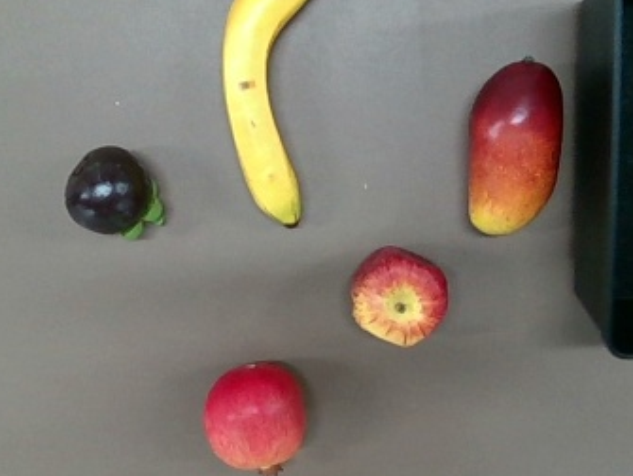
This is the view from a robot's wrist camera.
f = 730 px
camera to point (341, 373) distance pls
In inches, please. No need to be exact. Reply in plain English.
The camera is separated from point (341, 373) by 23 inches.
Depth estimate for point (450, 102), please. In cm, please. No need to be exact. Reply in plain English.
The range from the camera to point (450, 102) is 54 centimeters.
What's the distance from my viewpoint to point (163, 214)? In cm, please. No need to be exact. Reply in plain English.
The camera sees point (163, 214) at a depth of 55 centimeters.
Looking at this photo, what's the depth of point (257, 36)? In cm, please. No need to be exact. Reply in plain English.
Point (257, 36) appears at a camera distance of 50 centimeters.
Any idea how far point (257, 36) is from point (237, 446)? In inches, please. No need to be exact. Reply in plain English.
The 3D distance between point (257, 36) and point (237, 446) comes to 11 inches.
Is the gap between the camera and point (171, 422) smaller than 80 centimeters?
Yep.
